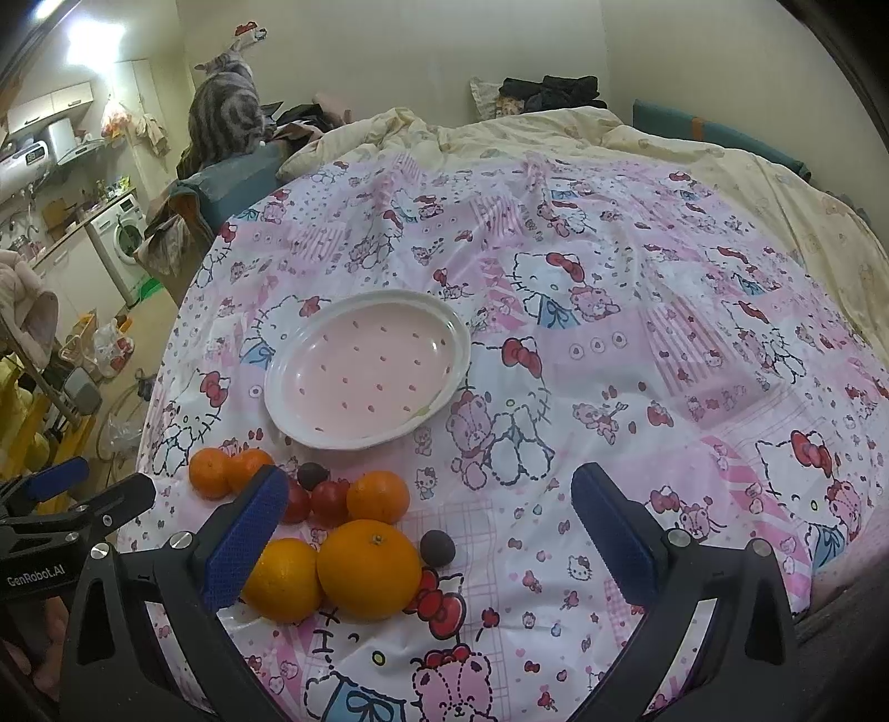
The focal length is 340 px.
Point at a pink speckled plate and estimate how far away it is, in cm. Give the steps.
Location: (371, 364)
Edges: (265, 403), (469, 335)
Apparent size = √((469 − 265)² + (403 − 335)²) = 215 px
True size ≈ 19.7 cm
Distance from the camera = focal length × true size ÷ apparent size = 340 × 19.7 ÷ 215 = 31.2 cm
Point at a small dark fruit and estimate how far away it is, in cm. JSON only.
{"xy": [436, 547], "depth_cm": 19.6}
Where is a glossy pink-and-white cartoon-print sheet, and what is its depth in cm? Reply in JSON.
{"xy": [646, 337], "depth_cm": 28.6}
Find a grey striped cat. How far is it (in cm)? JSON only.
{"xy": [226, 121], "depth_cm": 48.0}
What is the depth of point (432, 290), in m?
0.394
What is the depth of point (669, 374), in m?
0.260
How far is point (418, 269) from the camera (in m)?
0.441
